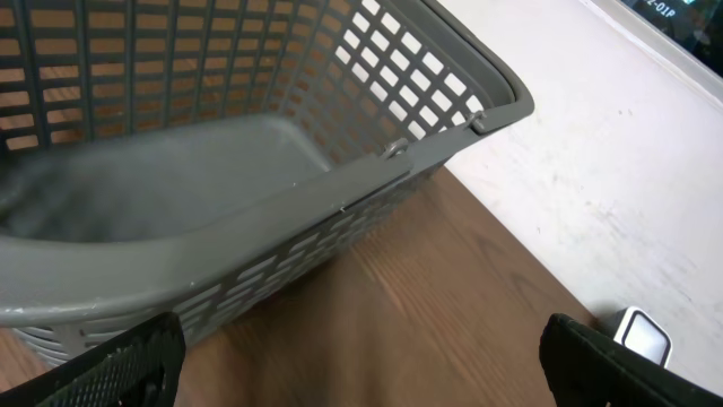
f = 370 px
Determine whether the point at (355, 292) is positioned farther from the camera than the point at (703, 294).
No.

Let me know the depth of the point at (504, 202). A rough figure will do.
71 centimeters.

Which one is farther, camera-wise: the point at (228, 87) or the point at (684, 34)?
The point at (684, 34).

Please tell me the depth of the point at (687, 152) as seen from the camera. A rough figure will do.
53 centimeters.

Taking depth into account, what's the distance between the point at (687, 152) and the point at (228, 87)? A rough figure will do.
64 centimeters.

